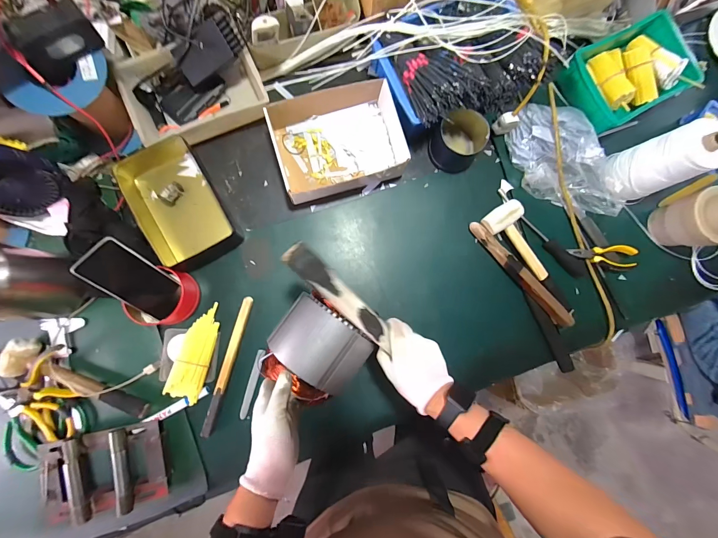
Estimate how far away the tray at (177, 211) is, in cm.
58.7
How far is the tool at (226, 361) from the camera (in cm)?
57.9
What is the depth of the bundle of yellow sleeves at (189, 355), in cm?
55.6
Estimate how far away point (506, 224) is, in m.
0.610
